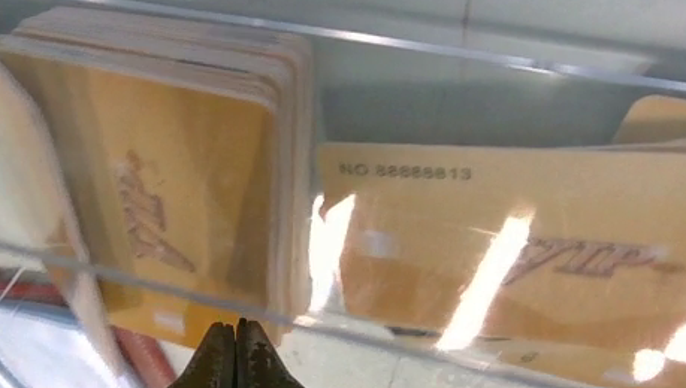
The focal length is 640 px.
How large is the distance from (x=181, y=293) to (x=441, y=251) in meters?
0.058

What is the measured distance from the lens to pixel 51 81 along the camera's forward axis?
11.8 centimetres

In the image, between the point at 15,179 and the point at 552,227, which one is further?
the point at 15,179

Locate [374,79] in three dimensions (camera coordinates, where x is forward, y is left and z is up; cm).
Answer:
(12.4, -0.5, 2.1)

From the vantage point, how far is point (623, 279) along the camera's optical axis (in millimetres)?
132

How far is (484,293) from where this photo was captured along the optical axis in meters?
0.141

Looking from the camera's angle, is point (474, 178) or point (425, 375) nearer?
point (474, 178)

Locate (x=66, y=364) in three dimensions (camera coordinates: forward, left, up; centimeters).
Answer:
(22.7, 10.5, -6.5)

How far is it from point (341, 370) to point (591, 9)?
0.419ft

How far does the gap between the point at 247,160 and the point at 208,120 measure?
11 mm

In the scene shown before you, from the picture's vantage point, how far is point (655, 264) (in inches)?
5.09

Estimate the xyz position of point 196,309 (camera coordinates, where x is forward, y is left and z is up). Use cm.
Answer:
(14.8, 3.5, -2.7)

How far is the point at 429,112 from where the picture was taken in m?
0.126

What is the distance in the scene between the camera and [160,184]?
0.127 m

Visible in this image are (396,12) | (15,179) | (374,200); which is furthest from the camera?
(15,179)

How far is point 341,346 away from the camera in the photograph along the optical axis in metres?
0.189

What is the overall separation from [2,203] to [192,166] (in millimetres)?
91

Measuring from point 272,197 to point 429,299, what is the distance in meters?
0.044

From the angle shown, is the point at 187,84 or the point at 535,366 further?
the point at 535,366

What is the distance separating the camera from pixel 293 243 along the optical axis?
140 millimetres

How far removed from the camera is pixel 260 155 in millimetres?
121

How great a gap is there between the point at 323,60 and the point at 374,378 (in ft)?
0.362

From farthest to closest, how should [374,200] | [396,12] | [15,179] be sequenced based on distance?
[15,179] → [374,200] → [396,12]
